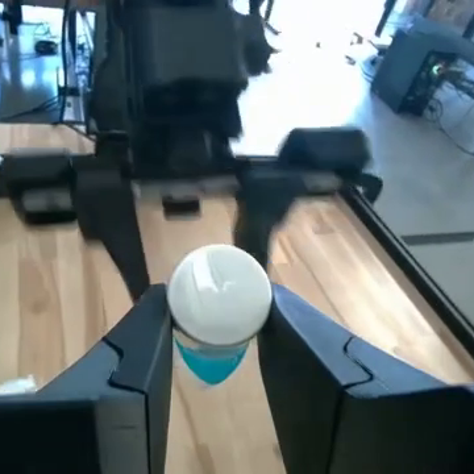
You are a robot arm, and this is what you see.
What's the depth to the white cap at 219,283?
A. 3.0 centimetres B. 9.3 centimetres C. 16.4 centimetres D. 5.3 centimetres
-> B
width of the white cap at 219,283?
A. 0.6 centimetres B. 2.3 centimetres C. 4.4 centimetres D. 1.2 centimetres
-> B
